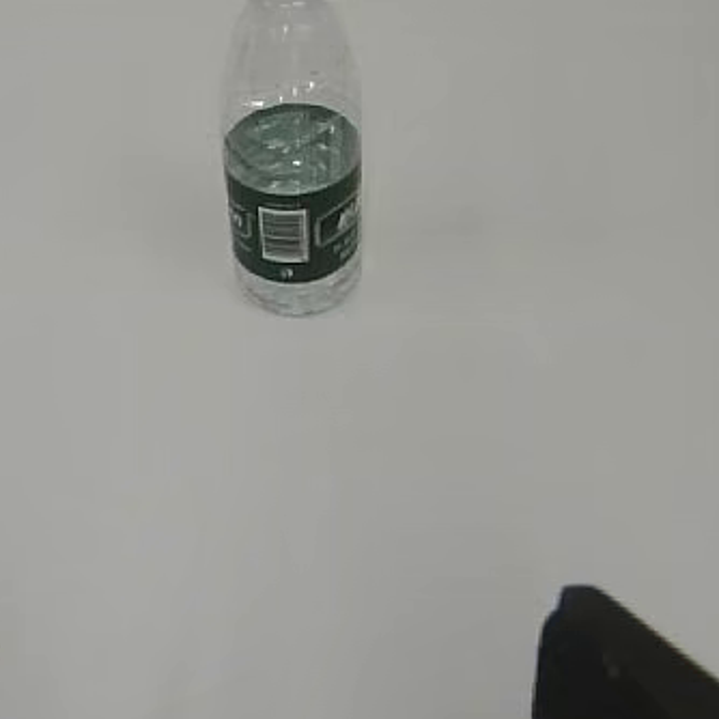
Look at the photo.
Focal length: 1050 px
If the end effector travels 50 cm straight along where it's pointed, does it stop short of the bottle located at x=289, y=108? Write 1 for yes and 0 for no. 0
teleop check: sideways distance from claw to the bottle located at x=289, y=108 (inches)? 0.8 in to the right
